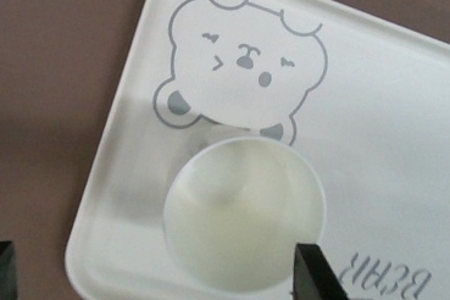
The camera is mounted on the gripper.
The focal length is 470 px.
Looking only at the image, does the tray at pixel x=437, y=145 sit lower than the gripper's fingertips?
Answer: no
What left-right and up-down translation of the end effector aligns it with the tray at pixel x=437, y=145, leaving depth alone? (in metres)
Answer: 0.18 m to the right, 0.01 m up
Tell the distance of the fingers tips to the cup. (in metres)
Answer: 0.14 m
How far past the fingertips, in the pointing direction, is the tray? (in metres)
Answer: 0.15 m
